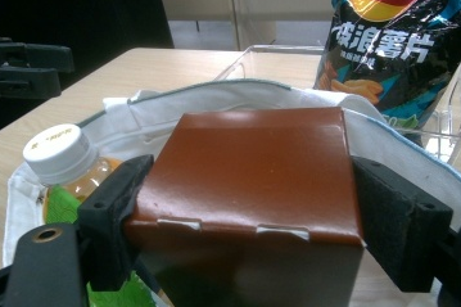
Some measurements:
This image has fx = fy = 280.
> Which is further into the scene, the cap at pixel x=60, y=153 or the chip bag at pixel x=401, y=40?
chip bag
> Where along the depth axis is the brown box at pixel x=242, y=226, counting from the camera (centimeters)? Number only.
6.5
> Planning a pinch grasp on the cap at pixel x=60, y=153: how wide is it (centimeters)? Number only.
2.8
